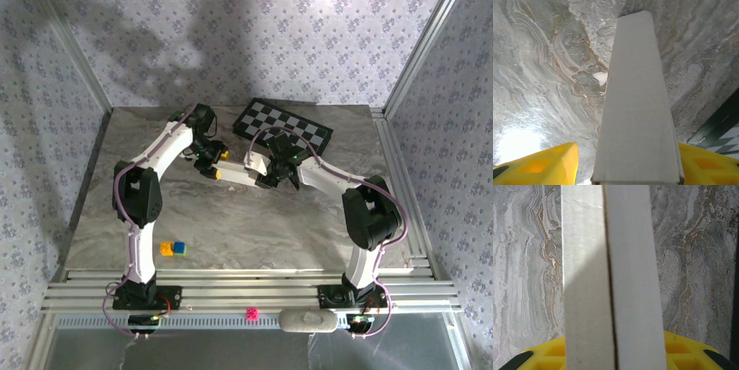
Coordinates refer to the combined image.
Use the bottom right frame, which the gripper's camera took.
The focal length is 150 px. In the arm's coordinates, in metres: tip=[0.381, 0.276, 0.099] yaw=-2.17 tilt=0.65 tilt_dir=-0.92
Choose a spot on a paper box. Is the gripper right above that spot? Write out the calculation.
Paper box: pixel (612, 281)
Spot straight below the gripper: (618, 334)
Offset right in the image: about -0.012 m
Offset up in the image: about 0.027 m
Image right, in the arm's axes = (cos(yaw), sin(yaw)) = (cos(-2.17), sin(-2.17)) = (-0.564, -0.826)
Image up, in the arm's axes = (-sin(yaw), cos(yaw)) = (0.826, -0.564)
Move = offset right * image right + offset up * image up = -0.012 * (-0.564, -0.826) + 0.027 * (0.826, -0.564) = (0.029, -0.005) m
Goal = tip + move = (0.381, 0.276) + (0.029, -0.005) = (0.410, 0.271) m
Distance to move = sqrt(0.029^2 + (-0.005)^2) = 0.029 m
Lined up (within 0.02 m)? 0.029 >= 0.02, so no
